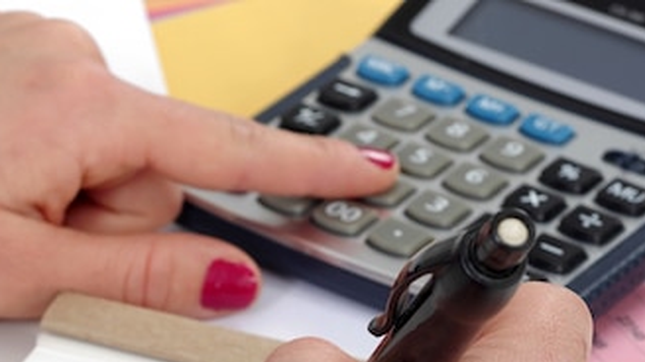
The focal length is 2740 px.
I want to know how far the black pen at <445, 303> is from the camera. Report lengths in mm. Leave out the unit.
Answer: 552
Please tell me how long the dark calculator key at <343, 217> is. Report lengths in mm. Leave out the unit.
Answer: 17
